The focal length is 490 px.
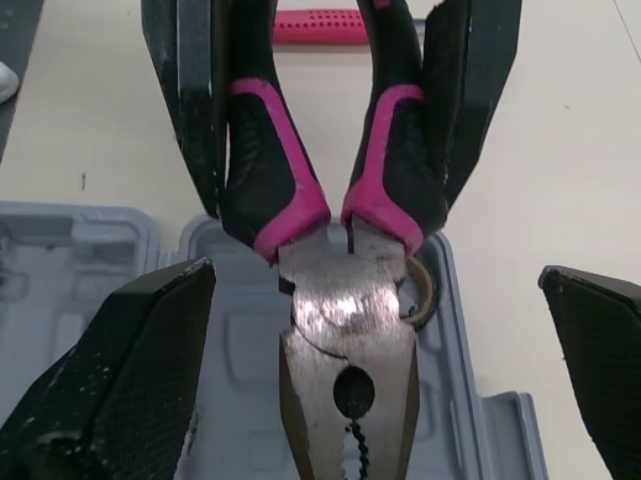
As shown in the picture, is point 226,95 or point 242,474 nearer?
point 226,95

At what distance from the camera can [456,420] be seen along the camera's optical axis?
19.1 centimetres

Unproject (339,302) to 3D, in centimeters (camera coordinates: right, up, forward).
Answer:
(0.4, -1.2, 9.4)

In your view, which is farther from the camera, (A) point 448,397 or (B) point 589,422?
(A) point 448,397

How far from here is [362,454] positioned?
0.08 meters

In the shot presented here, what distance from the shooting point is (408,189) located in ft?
0.33

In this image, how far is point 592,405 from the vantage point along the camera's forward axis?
0.263 ft

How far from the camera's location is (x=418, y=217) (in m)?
0.10

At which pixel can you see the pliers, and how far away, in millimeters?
(345,351), 89 millimeters

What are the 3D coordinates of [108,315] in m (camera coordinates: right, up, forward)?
(-0.030, -0.011, 0.070)

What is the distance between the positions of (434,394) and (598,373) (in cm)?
12.7

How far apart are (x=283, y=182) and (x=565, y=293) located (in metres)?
0.06

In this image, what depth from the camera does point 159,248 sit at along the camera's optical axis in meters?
0.20

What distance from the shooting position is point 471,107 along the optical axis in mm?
94

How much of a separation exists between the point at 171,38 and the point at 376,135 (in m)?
0.04

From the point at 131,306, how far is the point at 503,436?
0.531ft

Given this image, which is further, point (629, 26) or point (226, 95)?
point (629, 26)

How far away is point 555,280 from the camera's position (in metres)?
0.10
